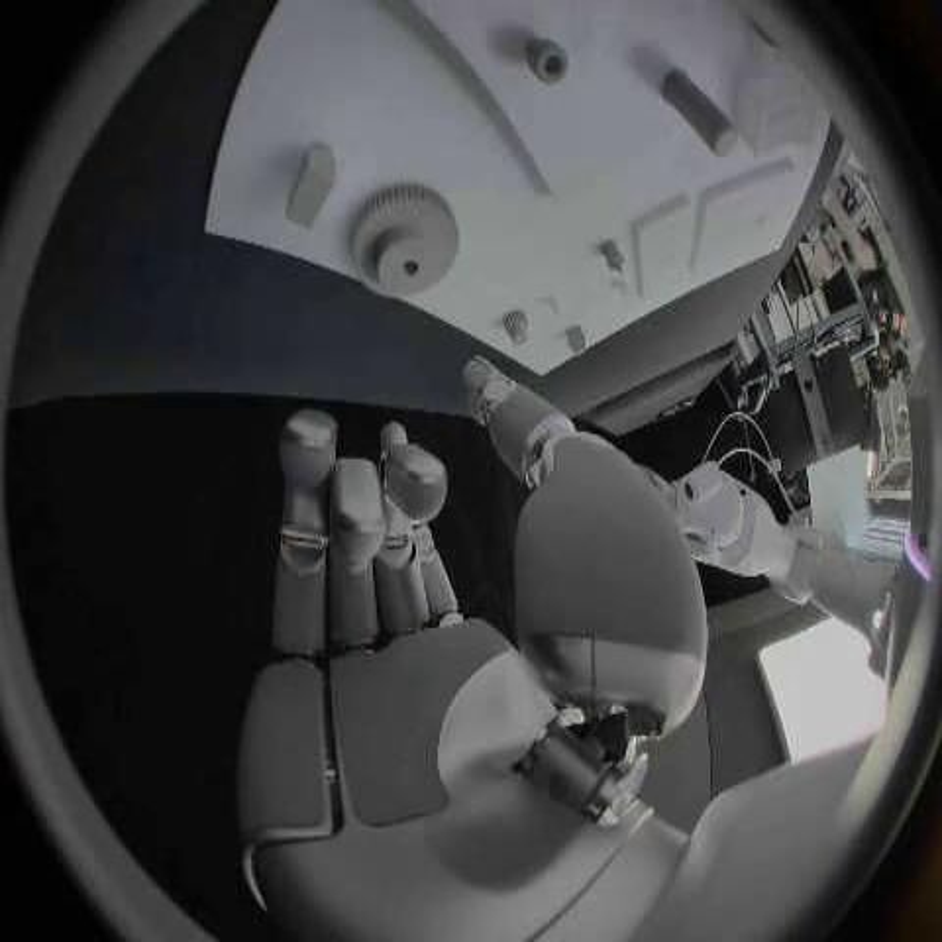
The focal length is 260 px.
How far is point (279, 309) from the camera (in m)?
0.139
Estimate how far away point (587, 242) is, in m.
0.156
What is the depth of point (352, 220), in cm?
10.5
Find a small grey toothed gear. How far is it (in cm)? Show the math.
Position in the image: (403, 244)
Opposite edges: (405, 185), (405, 295)
Apparent size = 295 − 185 = 110 px
Actual size ≈ 4.9 cm
Distance from the camera = focal length × actual size ÷ apparent size = 260 × 4.9 ÷ 110 = 11.6 cm
